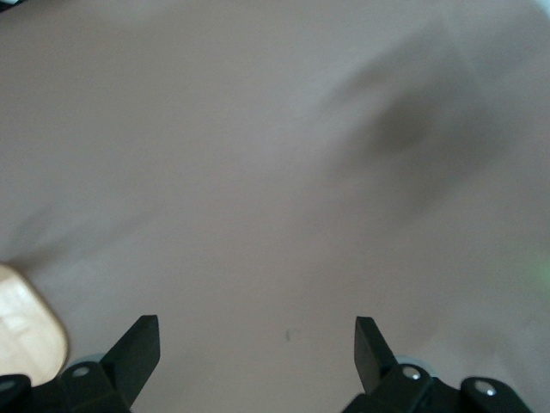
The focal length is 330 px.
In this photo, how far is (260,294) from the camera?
0.576 m

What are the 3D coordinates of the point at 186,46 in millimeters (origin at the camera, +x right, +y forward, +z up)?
(-152, 555, 275)

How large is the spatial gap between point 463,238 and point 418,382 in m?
0.630

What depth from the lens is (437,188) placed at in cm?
63.4

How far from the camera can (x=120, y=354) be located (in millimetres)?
116

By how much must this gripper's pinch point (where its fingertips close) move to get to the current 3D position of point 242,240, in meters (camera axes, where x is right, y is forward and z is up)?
(-0.049, 0.407, 0.011)

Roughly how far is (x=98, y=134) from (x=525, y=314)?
0.868m

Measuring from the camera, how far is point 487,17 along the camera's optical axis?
2.143 ft

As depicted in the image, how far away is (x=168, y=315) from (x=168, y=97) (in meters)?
0.360

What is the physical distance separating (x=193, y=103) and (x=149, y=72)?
8.5 centimetres

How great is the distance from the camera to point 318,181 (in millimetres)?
594

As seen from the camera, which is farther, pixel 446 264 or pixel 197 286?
pixel 446 264

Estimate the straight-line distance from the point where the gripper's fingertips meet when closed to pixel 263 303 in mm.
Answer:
425

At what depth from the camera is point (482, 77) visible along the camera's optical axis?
651 millimetres

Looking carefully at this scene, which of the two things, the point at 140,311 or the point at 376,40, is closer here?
the point at 140,311

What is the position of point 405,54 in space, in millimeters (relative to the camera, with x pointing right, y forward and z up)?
(240, 623, 293)

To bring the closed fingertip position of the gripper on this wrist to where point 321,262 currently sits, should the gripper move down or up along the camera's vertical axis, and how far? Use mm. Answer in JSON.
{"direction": "down", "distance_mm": 32}

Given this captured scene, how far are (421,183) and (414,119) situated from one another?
4.82 inches

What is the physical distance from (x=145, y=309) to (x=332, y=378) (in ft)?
1.147

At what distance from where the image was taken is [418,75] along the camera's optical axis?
627mm

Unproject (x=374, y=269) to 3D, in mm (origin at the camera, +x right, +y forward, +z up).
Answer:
(177, 612, -109)

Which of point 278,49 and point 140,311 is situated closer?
point 140,311

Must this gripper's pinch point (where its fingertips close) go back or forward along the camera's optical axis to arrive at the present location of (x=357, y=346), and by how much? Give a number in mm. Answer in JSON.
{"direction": "back", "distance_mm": 19}

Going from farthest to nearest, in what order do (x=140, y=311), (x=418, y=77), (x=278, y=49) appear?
(x=418, y=77) → (x=278, y=49) → (x=140, y=311)

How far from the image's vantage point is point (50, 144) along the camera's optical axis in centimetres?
51.8

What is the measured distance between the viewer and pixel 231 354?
1.863 feet

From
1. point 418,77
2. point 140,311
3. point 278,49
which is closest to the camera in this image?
point 140,311
